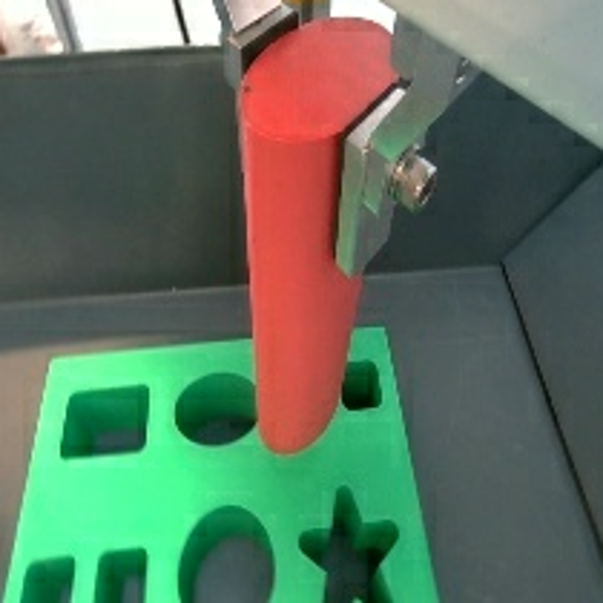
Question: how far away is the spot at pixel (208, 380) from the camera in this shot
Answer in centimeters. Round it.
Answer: 30 cm.

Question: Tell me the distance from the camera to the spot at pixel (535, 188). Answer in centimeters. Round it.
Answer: 37 cm.

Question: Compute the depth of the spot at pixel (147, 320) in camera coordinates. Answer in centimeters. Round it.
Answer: 37 cm.

